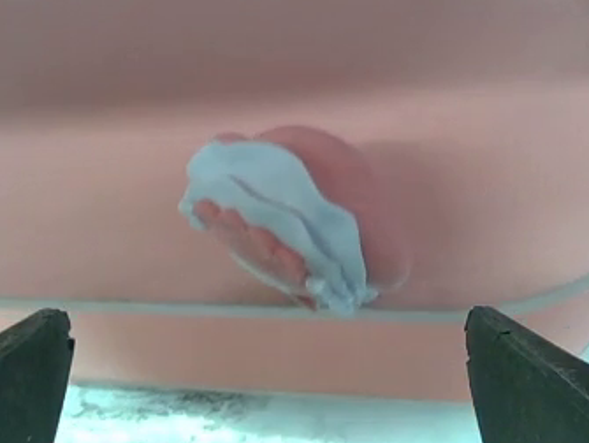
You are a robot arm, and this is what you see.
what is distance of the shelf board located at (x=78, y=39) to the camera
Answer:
Looks like 25.7 cm.
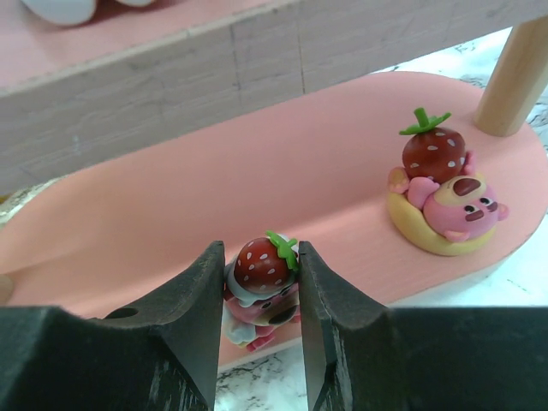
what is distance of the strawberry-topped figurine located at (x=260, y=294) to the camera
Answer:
Looks like 13.8 cm.
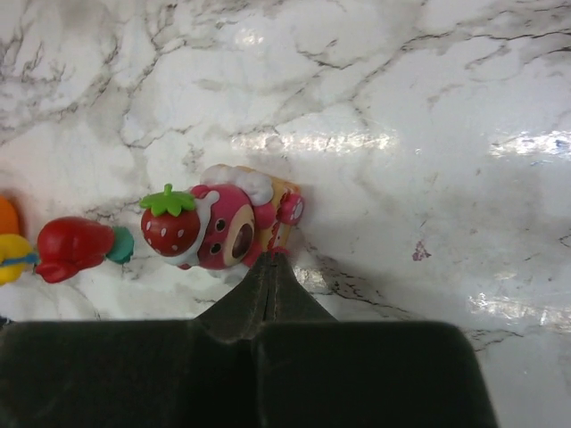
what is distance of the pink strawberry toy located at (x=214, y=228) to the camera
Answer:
Looks like 13.1 cm.
